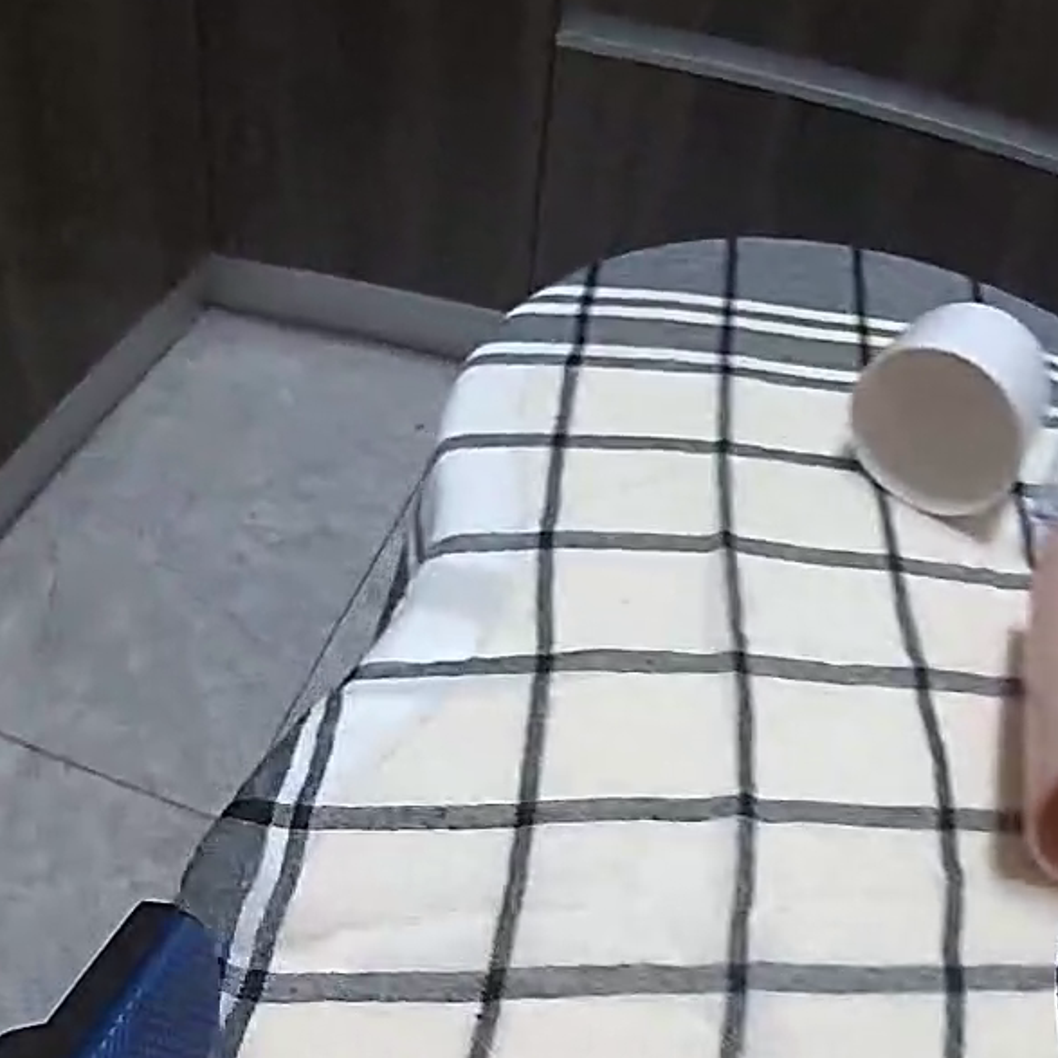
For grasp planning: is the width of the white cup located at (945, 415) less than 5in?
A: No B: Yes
B
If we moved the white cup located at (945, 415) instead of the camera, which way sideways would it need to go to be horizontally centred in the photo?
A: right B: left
B
